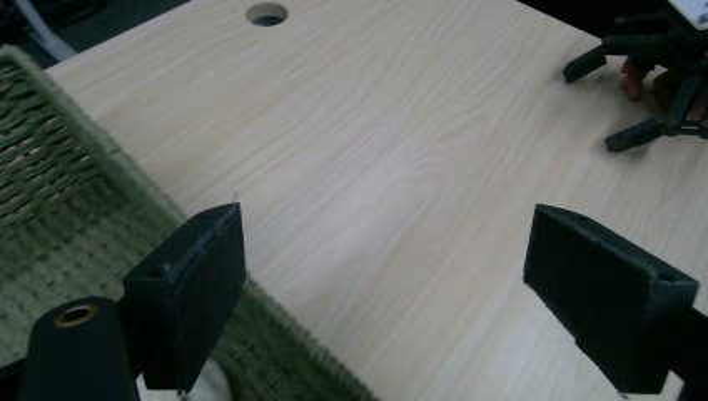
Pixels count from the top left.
**Point (558,333): less than 100 mm from camera? (yes/no)**
no

**Point (369,32): less than 700 mm from camera? (yes/no)**
yes

**Point (7,129): less than 400 mm from camera? (yes/no)**
yes

